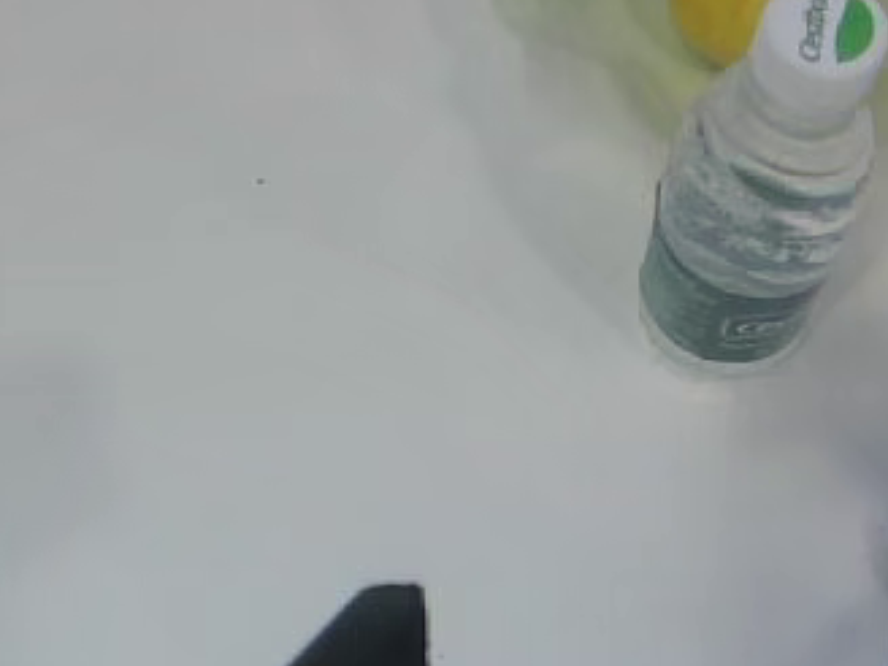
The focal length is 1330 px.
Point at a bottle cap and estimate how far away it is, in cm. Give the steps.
Pixel: (821, 39)
Opposite edges: (762, 17), (878, 75)
Size in the image = √((878 − 762)² + (75 − 17)²) = 130 px
Real size ≈ 3.1 cm
Distance from the camera = focal length × real size / size in the image = 1330 × 3.1 / 130 = 31.7 cm
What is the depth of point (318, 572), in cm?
43.2
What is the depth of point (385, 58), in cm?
51.2
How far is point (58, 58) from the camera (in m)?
0.50
